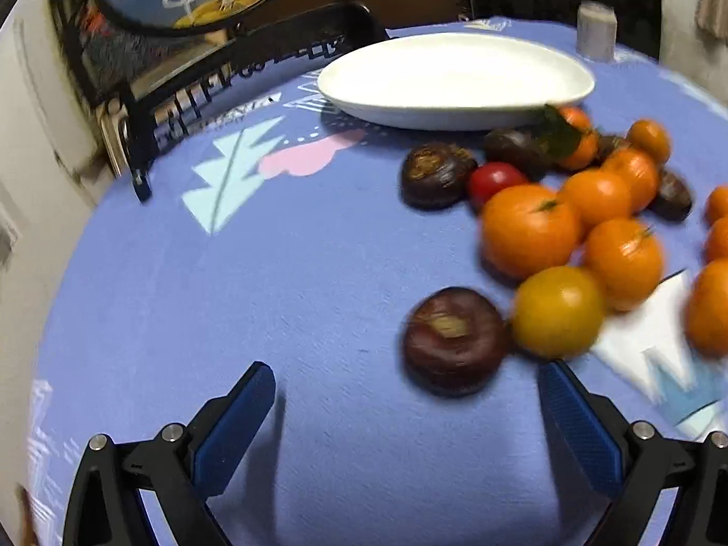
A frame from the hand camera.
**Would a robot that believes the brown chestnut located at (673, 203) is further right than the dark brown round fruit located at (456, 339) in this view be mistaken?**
no

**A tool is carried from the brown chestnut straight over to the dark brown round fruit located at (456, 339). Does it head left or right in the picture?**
left

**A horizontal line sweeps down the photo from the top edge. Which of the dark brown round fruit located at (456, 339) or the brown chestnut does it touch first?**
the brown chestnut

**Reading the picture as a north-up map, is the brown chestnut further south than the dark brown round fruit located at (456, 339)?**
no

